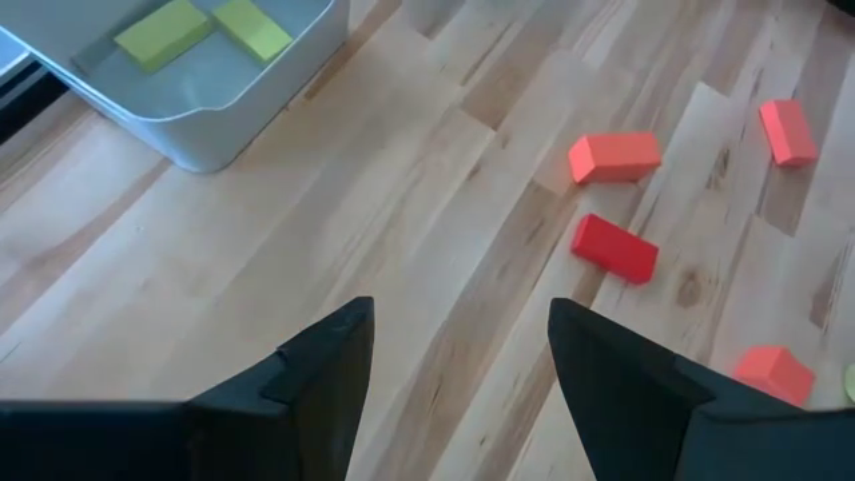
If this photo were rotated 90 degrees clockwise, would the orange block @ 612,158 be above or below the yellow-green cube @ 174,28? Answer in JSON. Answer: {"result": "below"}
If y grows downward from the top of the photo, does the red block @ 621,253 have a bigger y than the orange block @ 612,158? Answer in JSON. Answer: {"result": "yes"}
On a mirror-reversed display of this view, which side of the orange block @ 612,158 would the yellow-green cube @ 174,28 show up on, left or right? Answer in JSON. Answer: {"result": "right"}
For a person standing where the camera is and facing the same way, which hand, left or right, is nearer to the red block @ 621,253? Answer in JSON. Answer: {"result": "right"}
